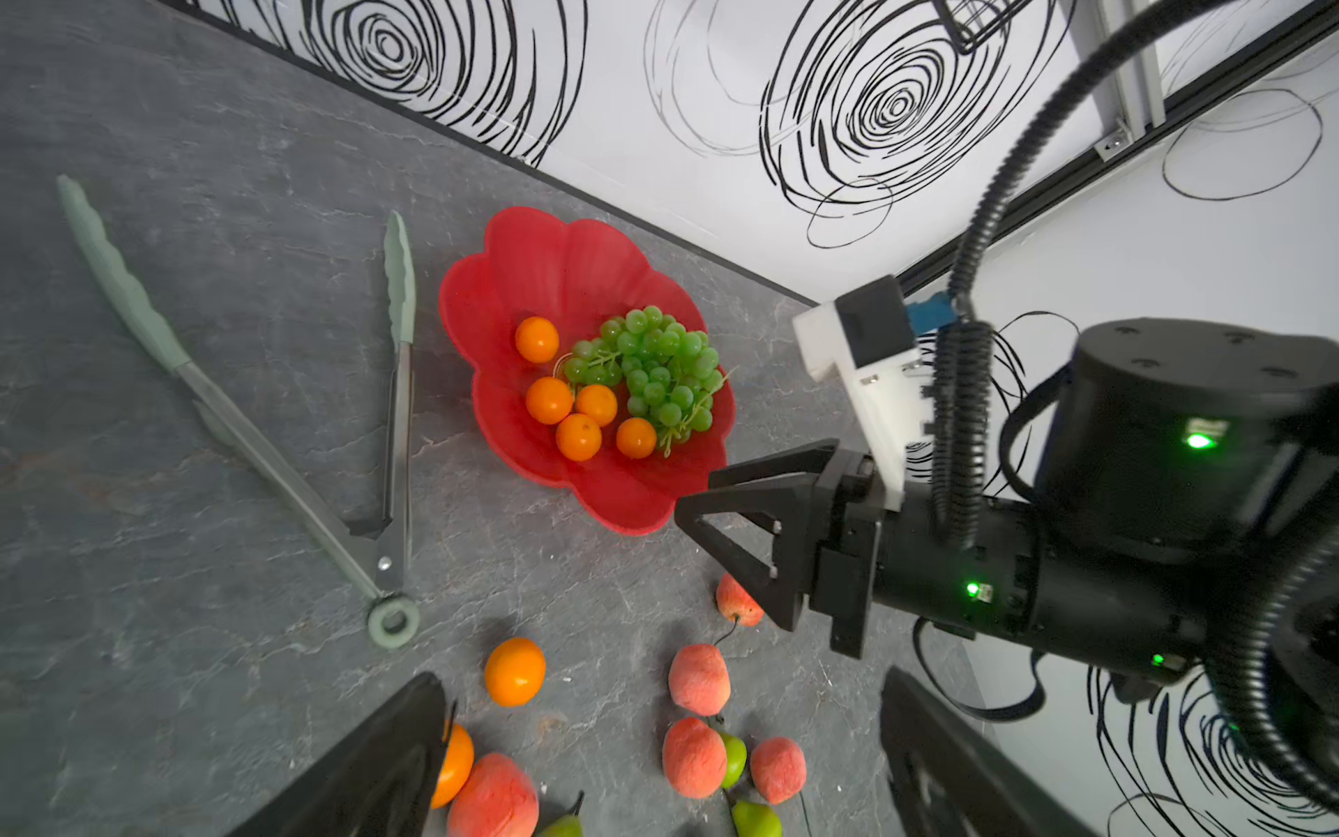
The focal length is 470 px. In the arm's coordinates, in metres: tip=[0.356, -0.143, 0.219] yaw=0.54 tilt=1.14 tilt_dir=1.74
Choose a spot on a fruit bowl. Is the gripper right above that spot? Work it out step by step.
Fruit bowl: pixel (551, 260)
Spot straight below the gripper: (401, 718)
Gap right in the picture ≈ 0.027 m
Gap up in the picture ≈ 0.301 m
Picture right, in the arm's axes = (cos(yaw), sin(yaw)) = (cos(0.54), sin(0.54)) = (0.858, 0.514)
Picture up, in the arm's axes = (-sin(yaw), cos(yaw)) = (-0.514, 0.858)
Move = gap right × picture right + gap up × picture up = 0.027 × (0.858, 0.514) + 0.301 × (-0.514, 0.858) = (-0.132, 0.272) m
New position = tip + move = (0.356, -0.143) + (-0.132, 0.272) = (0.224, 0.129) m
Length of the move = √((-0.132)² + 0.272²) = 0.302 m
Lined up (within 0.02 m)? 0.302 ≥ 0.02, so no
